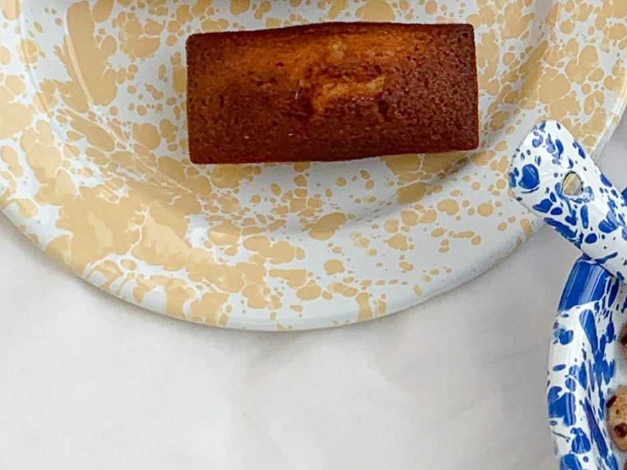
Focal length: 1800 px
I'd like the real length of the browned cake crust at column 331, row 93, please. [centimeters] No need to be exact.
10
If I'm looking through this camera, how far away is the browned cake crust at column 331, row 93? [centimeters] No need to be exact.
62
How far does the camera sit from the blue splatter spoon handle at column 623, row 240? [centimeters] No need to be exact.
52
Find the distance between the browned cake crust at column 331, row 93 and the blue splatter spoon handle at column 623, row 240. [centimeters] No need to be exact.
14
